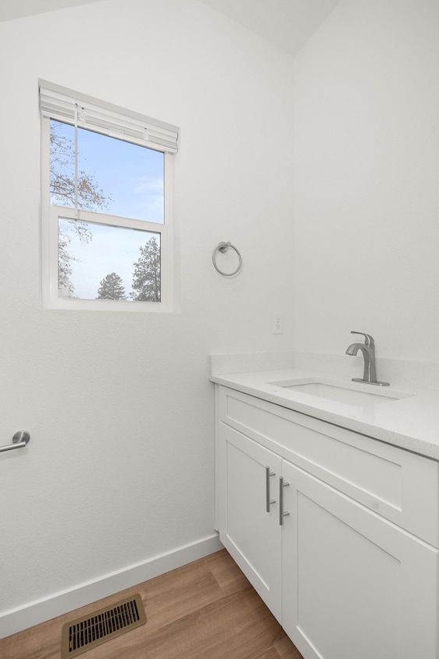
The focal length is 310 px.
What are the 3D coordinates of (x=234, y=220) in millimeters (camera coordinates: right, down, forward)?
(77, -575, 1658)

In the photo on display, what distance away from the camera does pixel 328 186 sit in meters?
1.65

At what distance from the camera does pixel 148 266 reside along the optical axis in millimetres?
1540

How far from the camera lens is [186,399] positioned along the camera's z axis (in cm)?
151

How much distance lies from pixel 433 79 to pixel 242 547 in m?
2.02

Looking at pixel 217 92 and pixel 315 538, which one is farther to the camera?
pixel 217 92

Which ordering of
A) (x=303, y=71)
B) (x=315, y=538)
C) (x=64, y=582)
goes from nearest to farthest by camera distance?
1. (x=315, y=538)
2. (x=64, y=582)
3. (x=303, y=71)

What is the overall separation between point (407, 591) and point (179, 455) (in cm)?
105

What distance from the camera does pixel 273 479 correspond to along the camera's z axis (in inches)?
43.1

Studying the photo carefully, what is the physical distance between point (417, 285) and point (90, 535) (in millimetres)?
1724

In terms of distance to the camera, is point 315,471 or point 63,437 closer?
point 315,471

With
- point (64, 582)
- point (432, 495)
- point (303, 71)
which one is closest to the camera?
point (432, 495)

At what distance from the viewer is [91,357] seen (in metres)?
1.31

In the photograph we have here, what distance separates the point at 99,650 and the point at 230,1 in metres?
2.90

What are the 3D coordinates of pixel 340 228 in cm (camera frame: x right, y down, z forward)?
(61, -50, 158)

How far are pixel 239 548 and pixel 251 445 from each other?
0.51 m

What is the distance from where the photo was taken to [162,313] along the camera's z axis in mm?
1458

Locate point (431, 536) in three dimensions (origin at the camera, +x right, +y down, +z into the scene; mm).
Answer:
(419, 410, 594)

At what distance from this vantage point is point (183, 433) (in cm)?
151

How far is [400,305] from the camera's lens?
4.27 feet

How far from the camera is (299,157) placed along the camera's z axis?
185 centimetres

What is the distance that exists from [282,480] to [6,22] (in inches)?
76.5

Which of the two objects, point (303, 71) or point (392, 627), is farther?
point (303, 71)
